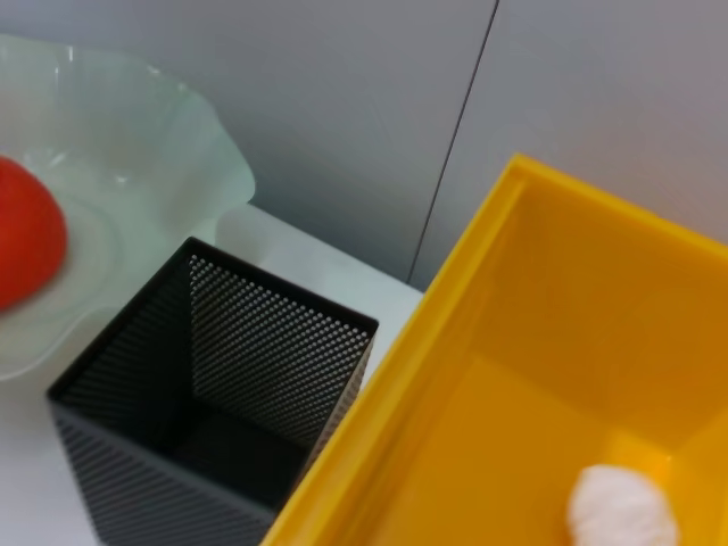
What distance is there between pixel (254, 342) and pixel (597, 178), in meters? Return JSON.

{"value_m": 0.187}

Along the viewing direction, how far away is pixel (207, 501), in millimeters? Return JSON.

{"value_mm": 199}

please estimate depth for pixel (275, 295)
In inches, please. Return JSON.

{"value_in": 9.4}

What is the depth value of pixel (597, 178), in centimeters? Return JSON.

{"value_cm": 33.7}

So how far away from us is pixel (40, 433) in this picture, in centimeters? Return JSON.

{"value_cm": 29.2}

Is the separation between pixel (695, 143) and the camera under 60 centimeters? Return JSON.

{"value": true}

